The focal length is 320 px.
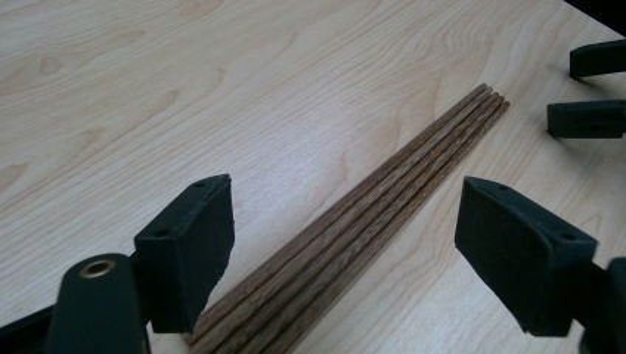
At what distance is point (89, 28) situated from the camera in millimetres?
206

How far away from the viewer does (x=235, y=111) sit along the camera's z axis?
0.192 m

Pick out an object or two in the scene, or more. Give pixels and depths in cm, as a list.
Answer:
- sticks (384, 214): 16.9 cm

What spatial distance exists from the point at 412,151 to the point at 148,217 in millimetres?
150

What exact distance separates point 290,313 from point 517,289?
9.3 cm

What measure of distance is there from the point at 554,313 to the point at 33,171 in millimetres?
210

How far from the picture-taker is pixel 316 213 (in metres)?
0.169

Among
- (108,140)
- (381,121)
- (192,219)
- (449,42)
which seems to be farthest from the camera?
(449,42)

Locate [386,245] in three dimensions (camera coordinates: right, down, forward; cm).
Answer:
(3.8, 3.5, 16.6)

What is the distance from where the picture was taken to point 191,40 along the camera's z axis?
0.215 metres

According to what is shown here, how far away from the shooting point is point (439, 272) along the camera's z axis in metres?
0.164

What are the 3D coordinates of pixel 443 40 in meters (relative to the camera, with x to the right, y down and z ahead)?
(0.107, -0.112, 0.261)

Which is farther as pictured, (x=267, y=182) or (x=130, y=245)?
(x=267, y=182)

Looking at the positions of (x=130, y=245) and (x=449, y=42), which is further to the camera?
(x=449, y=42)

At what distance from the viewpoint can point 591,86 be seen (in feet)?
0.865

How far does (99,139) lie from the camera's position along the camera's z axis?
0.556 feet

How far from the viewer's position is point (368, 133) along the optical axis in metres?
0.201

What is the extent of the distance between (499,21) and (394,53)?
0.129m
